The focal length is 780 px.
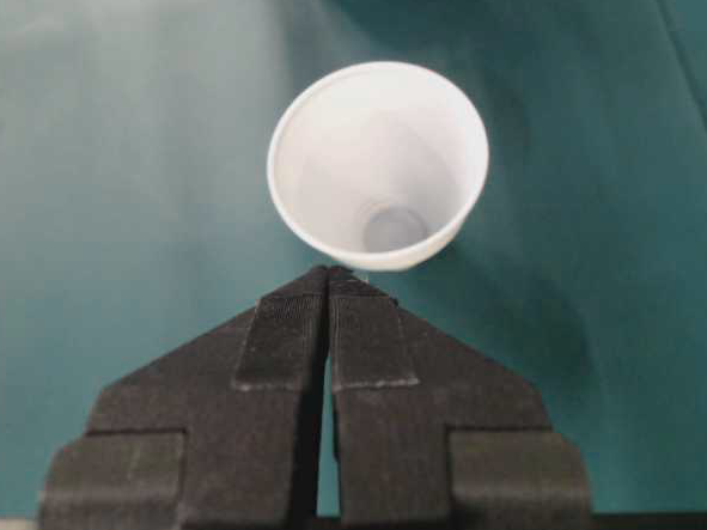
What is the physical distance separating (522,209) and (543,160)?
0.062 ft

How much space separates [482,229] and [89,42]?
168mm

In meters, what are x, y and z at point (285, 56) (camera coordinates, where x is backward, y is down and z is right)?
(-0.282, -0.075, -0.025)

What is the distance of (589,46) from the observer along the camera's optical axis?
0.268 m

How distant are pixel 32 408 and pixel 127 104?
0.374 ft

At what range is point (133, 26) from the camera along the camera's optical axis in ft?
0.980

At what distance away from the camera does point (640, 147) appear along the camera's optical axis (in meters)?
0.256

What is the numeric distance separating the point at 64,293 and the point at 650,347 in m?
0.191

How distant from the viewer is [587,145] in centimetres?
25.7

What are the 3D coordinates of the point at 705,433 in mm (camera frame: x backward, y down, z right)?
(-226, 49, 102)

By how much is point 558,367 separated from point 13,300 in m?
0.181

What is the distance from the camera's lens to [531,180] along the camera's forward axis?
0.254m

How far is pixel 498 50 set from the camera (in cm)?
27.0

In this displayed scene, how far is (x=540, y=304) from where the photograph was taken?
0.242 metres

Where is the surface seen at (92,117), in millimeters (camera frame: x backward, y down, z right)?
(-287, -54, -96)

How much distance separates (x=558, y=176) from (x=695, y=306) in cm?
5.8

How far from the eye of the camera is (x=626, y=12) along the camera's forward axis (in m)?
0.271

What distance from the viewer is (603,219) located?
249 mm
